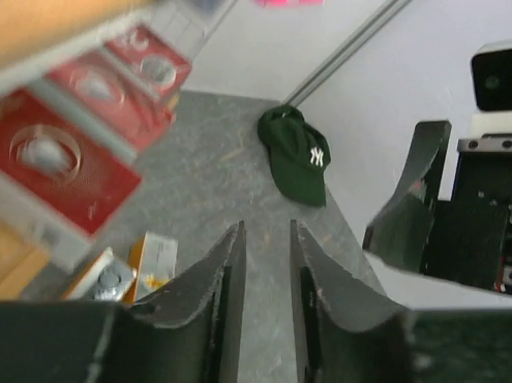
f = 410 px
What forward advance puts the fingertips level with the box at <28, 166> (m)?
around 0.058 m
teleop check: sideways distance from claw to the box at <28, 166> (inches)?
4.9 in to the left
